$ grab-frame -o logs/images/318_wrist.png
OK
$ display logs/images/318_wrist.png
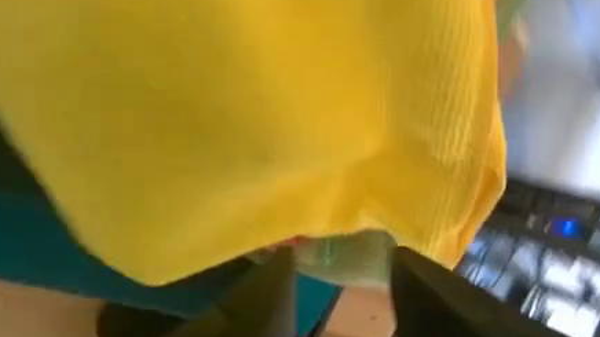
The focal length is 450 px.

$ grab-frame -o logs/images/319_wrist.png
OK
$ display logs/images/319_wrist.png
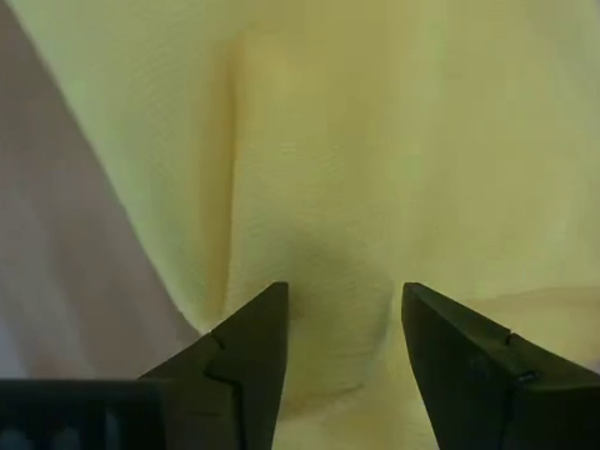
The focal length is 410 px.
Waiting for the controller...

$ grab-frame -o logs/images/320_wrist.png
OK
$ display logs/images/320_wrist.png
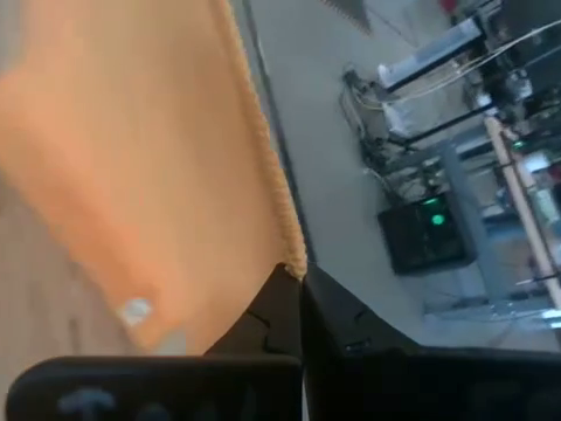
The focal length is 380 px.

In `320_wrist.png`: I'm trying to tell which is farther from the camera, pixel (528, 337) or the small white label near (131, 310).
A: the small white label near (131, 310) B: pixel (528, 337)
B: pixel (528, 337)
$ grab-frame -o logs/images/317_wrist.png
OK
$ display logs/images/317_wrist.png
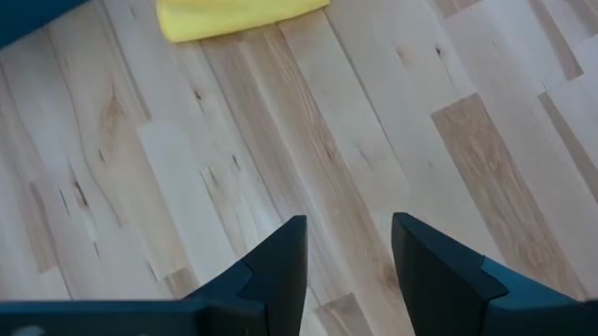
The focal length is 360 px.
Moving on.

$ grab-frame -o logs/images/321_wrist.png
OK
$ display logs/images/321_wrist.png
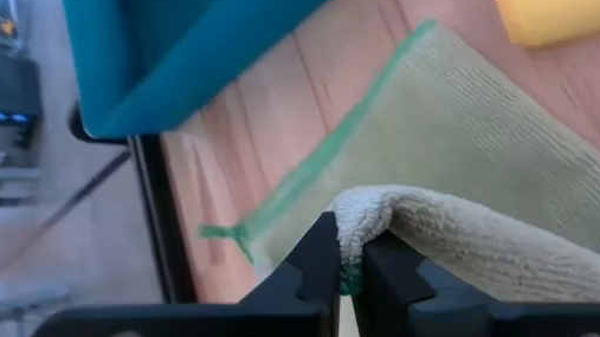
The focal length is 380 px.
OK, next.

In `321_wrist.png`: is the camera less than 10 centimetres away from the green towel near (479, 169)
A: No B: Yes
A: No
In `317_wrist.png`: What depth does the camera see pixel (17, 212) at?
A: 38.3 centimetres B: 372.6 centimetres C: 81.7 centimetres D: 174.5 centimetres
A: 38.3 centimetres
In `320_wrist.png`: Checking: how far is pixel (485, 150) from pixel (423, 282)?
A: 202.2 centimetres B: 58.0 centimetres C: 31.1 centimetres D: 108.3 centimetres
D: 108.3 centimetres
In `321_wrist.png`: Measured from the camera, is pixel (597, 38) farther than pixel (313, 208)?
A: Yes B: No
B: No
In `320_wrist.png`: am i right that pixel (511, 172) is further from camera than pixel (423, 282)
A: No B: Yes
A: No
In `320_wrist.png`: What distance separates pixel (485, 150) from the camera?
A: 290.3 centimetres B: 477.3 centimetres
A: 290.3 centimetres
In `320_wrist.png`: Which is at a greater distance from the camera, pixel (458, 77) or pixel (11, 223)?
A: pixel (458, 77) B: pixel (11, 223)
A: pixel (458, 77)
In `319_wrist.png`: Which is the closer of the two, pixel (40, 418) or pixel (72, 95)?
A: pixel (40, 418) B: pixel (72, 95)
A: pixel (40, 418)
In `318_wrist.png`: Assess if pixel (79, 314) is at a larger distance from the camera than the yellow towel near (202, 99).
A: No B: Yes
B: Yes
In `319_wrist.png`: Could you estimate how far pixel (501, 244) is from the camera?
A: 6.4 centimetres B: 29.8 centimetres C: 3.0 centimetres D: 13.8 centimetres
D: 13.8 centimetres
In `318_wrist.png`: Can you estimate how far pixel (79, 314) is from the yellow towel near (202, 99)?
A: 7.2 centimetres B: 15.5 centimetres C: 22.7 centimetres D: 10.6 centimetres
B: 15.5 centimetres
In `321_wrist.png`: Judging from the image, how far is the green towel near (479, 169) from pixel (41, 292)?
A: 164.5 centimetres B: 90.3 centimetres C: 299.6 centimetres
C: 299.6 centimetres
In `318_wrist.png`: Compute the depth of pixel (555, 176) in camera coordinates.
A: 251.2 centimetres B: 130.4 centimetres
A: 251.2 centimetres
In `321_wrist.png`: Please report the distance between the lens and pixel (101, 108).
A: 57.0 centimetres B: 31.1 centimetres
B: 31.1 centimetres
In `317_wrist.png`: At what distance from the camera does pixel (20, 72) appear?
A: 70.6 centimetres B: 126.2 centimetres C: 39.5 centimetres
C: 39.5 centimetres
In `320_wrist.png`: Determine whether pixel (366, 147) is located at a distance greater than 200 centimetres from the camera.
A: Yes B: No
A: Yes
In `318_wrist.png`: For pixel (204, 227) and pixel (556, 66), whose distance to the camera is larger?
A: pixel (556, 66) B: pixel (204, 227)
A: pixel (556, 66)
